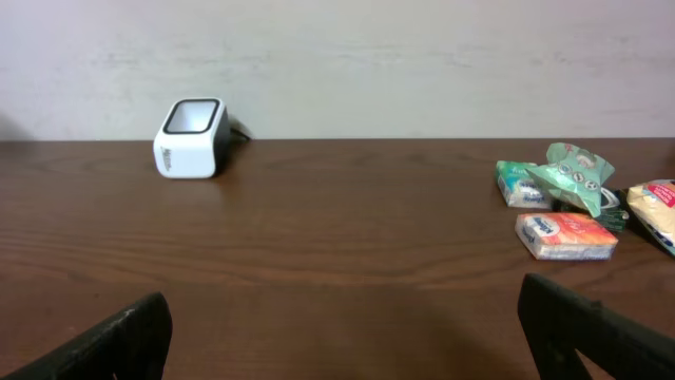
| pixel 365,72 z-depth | 21.9 in |
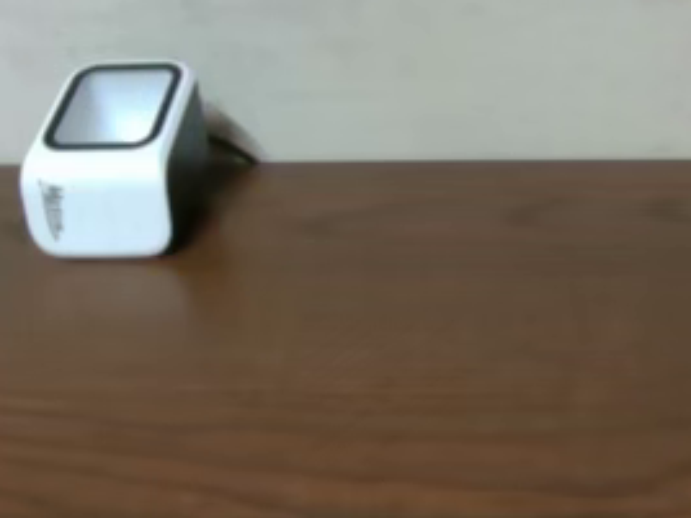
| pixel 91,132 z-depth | 20.9 in |
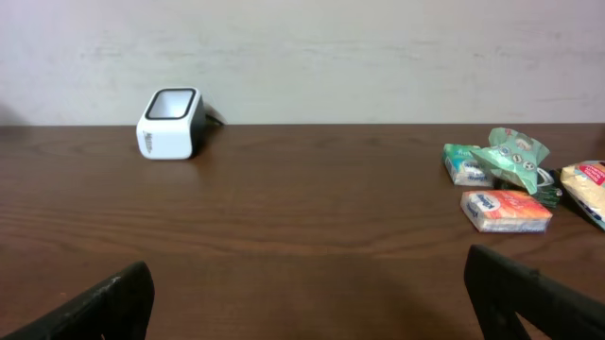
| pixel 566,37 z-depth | 20.2 in |
